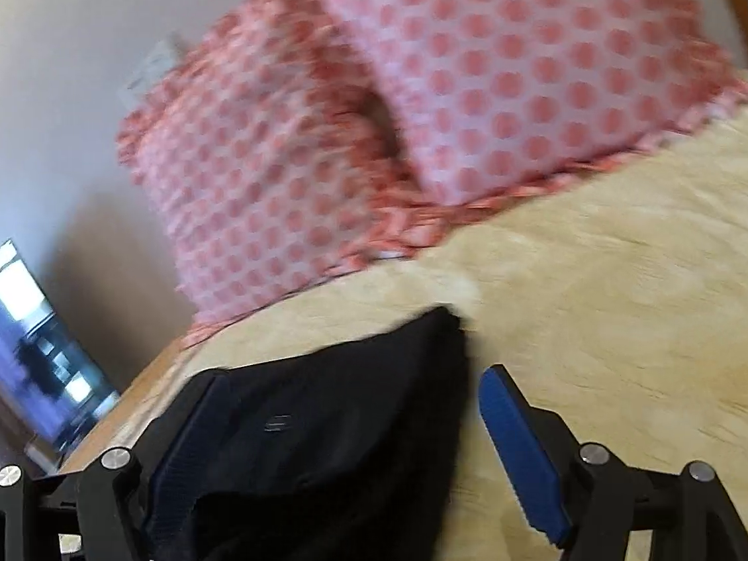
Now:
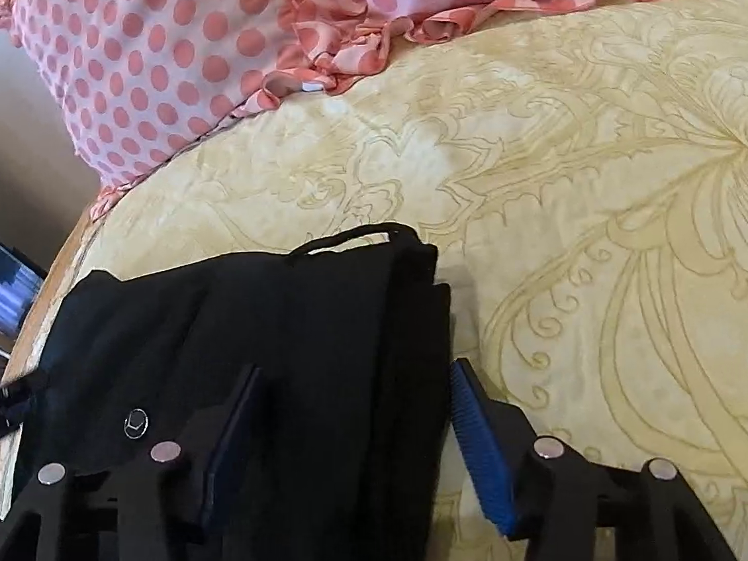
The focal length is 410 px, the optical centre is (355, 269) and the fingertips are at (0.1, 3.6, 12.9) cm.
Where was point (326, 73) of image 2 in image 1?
[400, 244]
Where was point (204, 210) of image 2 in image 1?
[308, 333]
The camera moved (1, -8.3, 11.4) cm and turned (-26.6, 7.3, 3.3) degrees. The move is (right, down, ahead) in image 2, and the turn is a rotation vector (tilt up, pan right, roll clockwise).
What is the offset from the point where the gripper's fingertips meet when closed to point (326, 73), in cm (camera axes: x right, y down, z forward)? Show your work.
In image 1: (400, 244)
Lens distortion: too large to triangulate
Depth by eye ≈ 29.4 cm
Right of the camera ≈ -2.3 cm
Down from the camera ≈ -15.3 cm
Offset = (right, down, depth) - fingertips = (-2.3, -15.3, 29.4) - (0.1, 3.6, 12.9) = (-2.4, -18.9, 16.5) cm
If I closed now, would that point be between the fingertips? no
